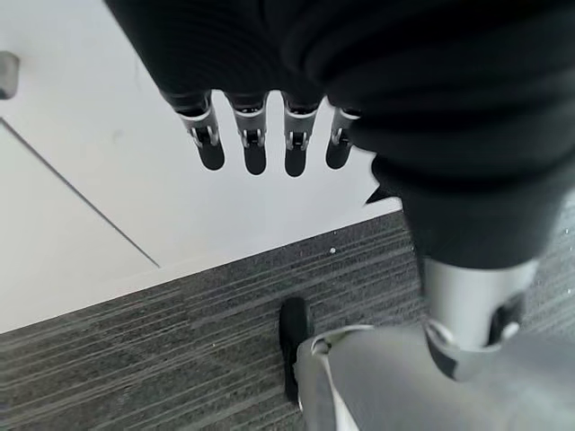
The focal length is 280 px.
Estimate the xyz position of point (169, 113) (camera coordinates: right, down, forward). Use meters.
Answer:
(-0.100, -0.093, 0.223)

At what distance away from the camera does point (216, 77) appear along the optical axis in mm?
77

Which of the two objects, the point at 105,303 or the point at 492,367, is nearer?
the point at 492,367

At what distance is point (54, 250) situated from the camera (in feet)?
1.104

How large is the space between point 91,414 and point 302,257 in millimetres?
473

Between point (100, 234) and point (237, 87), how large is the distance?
0.343 meters

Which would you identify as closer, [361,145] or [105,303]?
[361,145]

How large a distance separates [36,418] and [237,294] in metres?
0.384

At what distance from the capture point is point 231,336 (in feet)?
1.802

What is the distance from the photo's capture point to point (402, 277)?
2.133 feet

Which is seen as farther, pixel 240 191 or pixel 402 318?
pixel 402 318

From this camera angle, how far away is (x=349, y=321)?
594 mm

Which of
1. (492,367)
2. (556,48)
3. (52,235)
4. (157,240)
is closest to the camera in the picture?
(556,48)

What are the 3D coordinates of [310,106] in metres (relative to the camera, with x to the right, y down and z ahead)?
(0.007, -0.054, 0.121)

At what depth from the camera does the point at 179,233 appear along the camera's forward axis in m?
0.409

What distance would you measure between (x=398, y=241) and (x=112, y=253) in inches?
23.23

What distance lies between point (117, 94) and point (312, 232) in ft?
1.542

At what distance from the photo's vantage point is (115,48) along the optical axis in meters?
0.169

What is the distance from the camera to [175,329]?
540 mm

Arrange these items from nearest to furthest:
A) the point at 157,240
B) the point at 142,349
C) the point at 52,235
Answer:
the point at 52,235 → the point at 157,240 → the point at 142,349

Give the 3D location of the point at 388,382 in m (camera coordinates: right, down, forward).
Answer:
(0.064, 0.102, 0.189)

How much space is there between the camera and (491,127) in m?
0.045

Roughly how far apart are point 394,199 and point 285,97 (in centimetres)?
56.0
